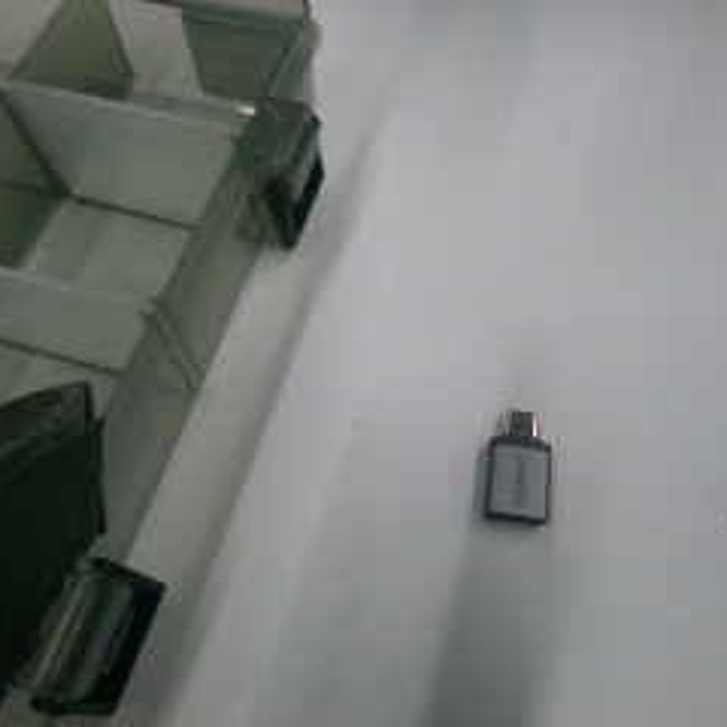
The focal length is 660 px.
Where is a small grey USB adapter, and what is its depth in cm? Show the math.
Position in the image: (516, 495)
Opposite edges: (489, 466), (549, 466)
Size in the image = 549 − 489 = 60 px
Actual size ≈ 1.4 cm
Depth = focal length × actual size / size in the image = 660 × 1.4 / 60 = 15.4 cm
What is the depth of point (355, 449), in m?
0.162
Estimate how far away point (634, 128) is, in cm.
20.6
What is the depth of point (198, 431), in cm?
16.4
